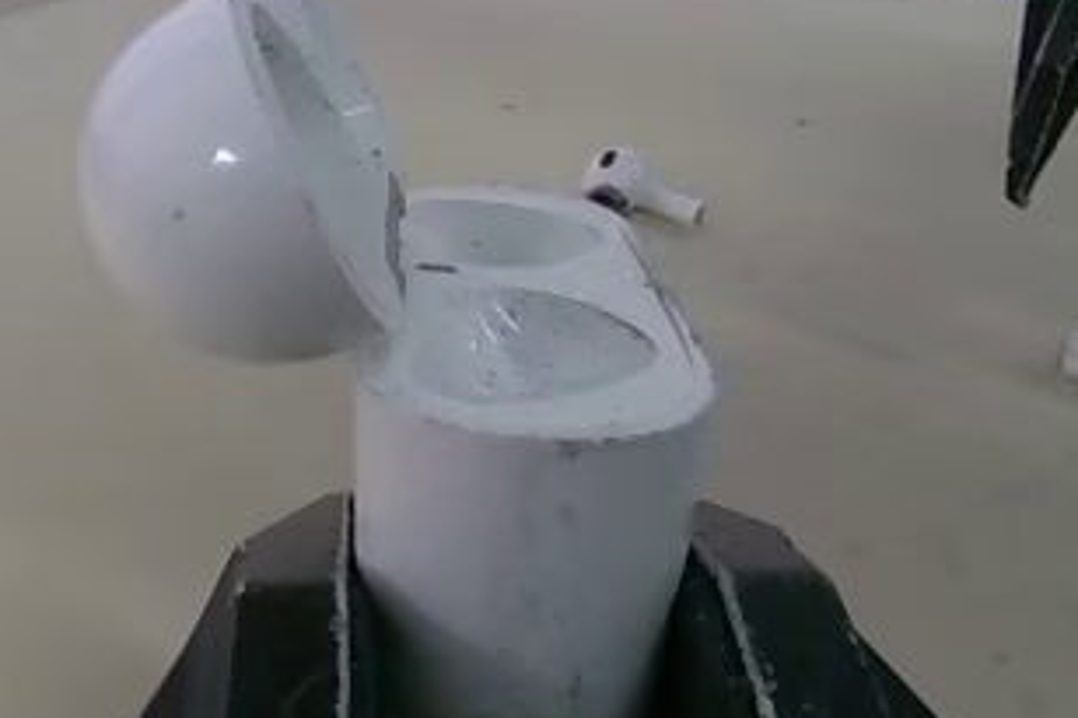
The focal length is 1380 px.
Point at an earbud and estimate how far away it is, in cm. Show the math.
Pixel: (631, 173)
Edges: (590, 164), (696, 218)
Span in pixels = sqrt((696 - 590)**2 + (218 - 164)**2) = 119 px
Actual span ~ 2.7 cm
Distance from the camera = focal length * actual span / span in pixels = 1380 * 2.7 / 119 = 31.3 cm
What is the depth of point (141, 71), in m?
0.069
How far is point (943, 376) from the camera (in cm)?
26.4
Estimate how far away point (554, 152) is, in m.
0.347
